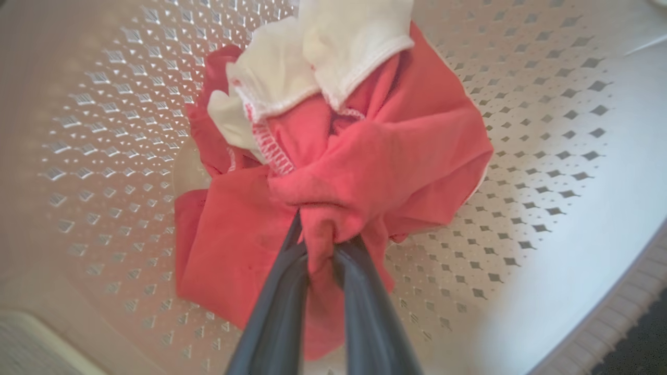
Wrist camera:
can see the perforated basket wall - Yes
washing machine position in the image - Can't see any washing machine
